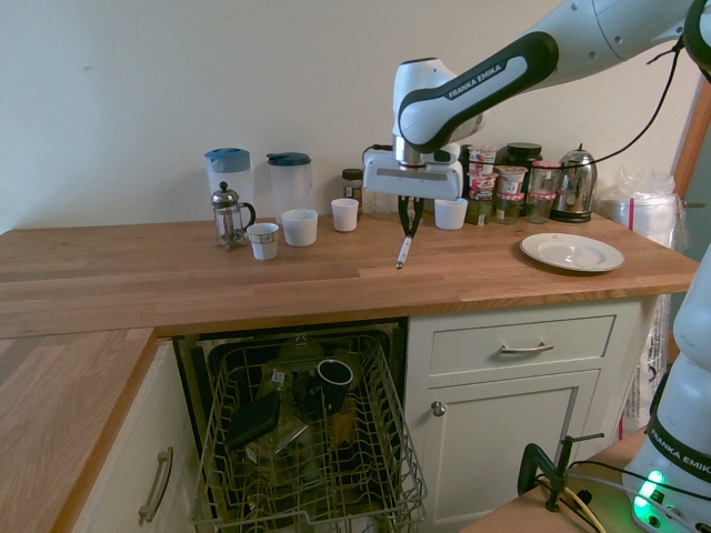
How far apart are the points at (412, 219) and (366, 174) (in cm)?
13.4
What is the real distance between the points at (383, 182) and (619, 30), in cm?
46.5
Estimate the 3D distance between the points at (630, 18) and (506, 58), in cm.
14.0
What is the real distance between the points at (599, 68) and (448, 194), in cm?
34.2
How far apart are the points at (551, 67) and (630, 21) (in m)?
0.091
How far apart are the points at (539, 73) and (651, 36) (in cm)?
12.5
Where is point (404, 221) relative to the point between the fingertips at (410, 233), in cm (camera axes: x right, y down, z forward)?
-1.5, -2.4, -2.3
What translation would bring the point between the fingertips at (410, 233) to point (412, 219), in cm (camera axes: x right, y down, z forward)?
0.1, -2.8, -3.2
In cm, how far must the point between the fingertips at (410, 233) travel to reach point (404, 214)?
5.1
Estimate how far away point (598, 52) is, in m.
0.557
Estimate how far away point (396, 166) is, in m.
0.875
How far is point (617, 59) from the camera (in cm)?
56.4
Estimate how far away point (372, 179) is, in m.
0.905
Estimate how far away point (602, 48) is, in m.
0.551
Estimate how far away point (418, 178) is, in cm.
87.3
